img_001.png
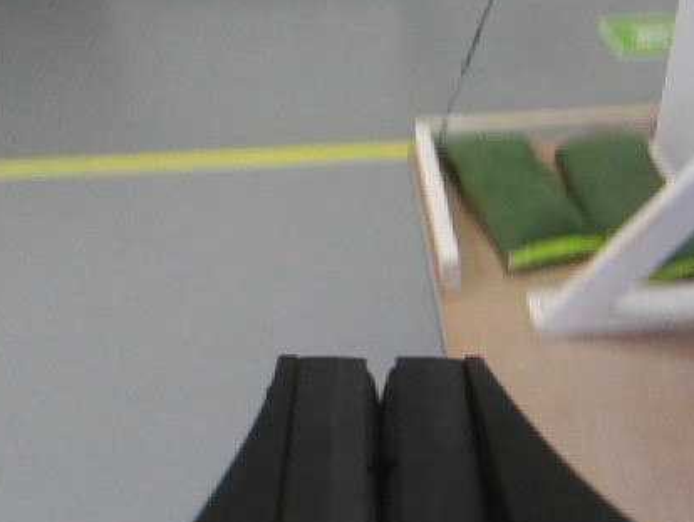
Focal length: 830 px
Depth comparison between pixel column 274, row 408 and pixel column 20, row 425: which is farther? Pixel column 20, row 425.
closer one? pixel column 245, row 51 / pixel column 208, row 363 Pixel column 208, row 363.
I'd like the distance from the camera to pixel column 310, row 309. 1.49m.
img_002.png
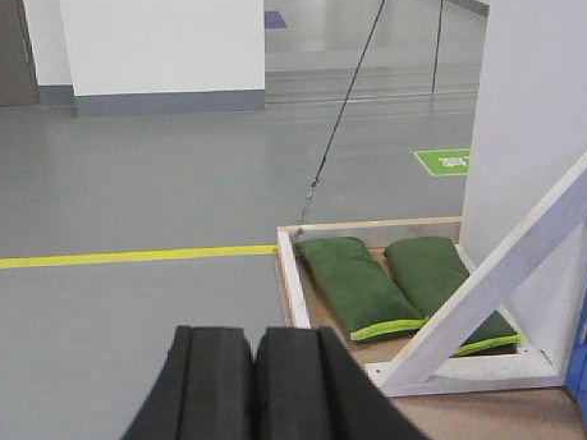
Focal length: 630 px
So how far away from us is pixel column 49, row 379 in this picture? 1.42m.
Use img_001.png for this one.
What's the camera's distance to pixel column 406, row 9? 2.67m.
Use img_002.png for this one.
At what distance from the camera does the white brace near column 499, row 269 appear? 1.24m.
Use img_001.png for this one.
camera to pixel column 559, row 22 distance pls 2.54m.
